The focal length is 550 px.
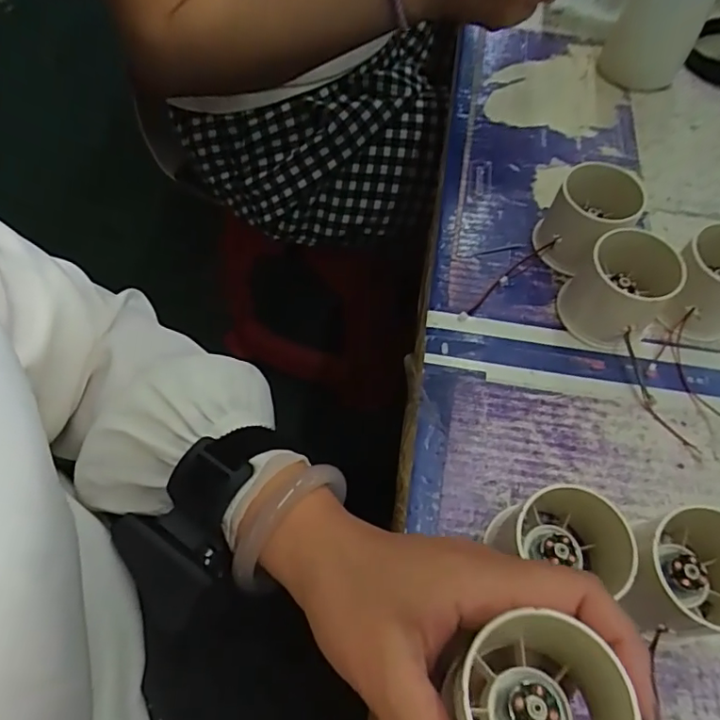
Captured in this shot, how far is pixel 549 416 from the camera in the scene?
0.314 m

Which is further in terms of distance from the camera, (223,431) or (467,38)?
(467,38)

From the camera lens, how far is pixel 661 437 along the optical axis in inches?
12.16

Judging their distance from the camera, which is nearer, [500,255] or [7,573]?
[7,573]

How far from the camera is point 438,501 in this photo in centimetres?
28.7

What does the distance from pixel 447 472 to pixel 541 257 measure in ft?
0.537

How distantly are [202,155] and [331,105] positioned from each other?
153 mm

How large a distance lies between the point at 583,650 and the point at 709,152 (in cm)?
41.7

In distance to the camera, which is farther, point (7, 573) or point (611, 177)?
point (611, 177)

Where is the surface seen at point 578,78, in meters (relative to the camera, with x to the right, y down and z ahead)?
(0.188, -0.243, 0.471)

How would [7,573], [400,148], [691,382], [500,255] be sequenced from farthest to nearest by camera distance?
1. [400,148]
2. [500,255]
3. [691,382]
4. [7,573]

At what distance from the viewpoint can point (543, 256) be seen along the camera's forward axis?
0.364 metres

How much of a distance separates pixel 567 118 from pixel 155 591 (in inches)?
17.28

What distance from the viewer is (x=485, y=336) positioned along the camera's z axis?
1.112 ft

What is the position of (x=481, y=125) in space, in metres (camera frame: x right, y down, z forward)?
(0.097, -0.187, 0.436)

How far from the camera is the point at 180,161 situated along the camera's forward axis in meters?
0.677

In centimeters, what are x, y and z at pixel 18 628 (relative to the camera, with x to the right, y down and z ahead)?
(-11.7, 9.2, 18.7)

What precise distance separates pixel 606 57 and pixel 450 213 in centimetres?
24.5

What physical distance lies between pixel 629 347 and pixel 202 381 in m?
0.251

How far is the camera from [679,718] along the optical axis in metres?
0.242

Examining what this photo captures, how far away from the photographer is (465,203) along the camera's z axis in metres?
0.393

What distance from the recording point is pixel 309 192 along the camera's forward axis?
585 millimetres

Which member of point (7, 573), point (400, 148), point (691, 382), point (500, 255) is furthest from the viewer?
point (400, 148)
